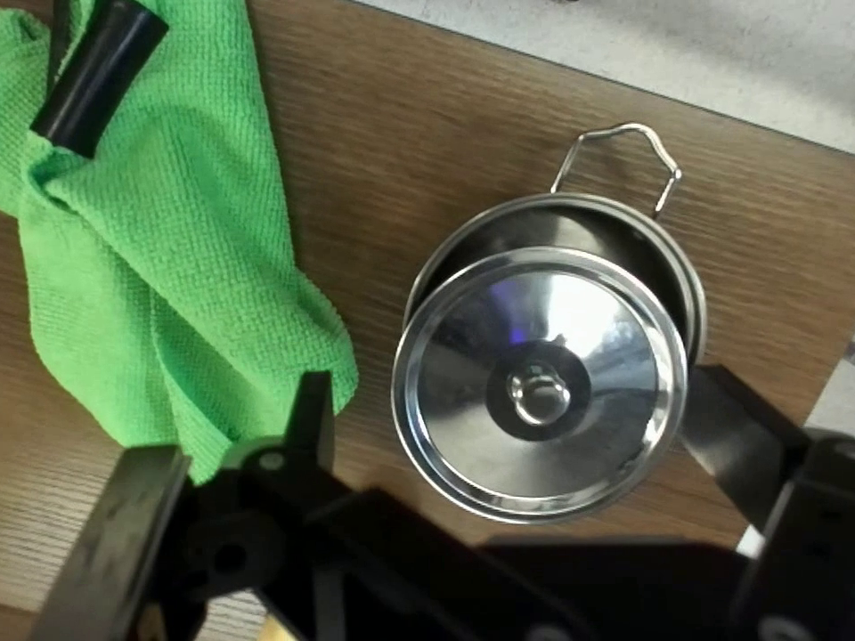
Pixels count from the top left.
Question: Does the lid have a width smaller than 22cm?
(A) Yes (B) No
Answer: (A) Yes

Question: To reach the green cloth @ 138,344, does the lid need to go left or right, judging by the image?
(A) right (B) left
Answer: (B) left

